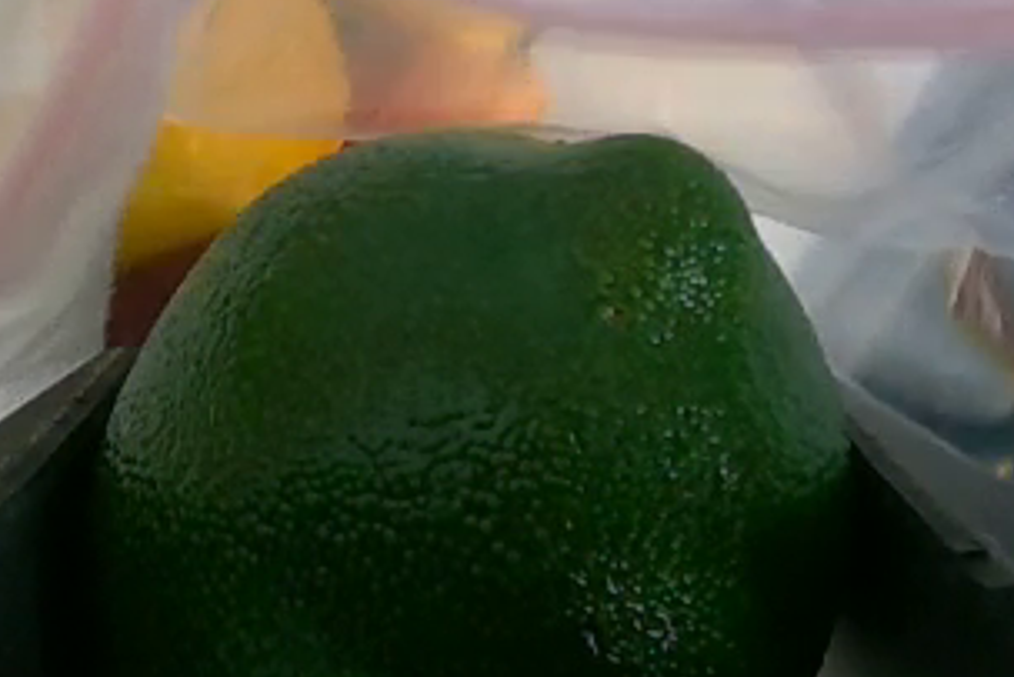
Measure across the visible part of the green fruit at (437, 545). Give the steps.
Real span ≈ 6.3 cm
Endpoints: (88, 545), (842, 545)
Apparent span = 842 - 88 = 754 px
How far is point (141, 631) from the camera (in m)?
0.10
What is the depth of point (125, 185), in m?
0.28
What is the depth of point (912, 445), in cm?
11.4
